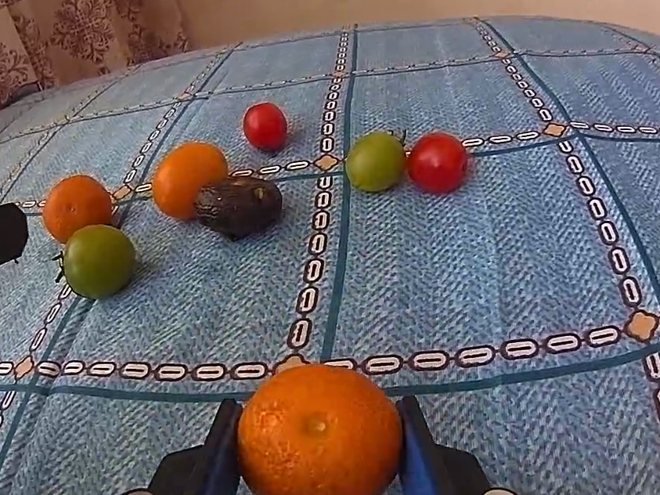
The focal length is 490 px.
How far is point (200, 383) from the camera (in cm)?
16.9
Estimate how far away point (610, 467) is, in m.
0.115
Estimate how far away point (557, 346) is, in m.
0.148
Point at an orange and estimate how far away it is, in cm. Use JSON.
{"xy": [316, 434], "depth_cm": 9.6}
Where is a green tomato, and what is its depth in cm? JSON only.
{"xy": [377, 158], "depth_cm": 21.4}
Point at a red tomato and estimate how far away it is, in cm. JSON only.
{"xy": [438, 158], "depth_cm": 20.6}
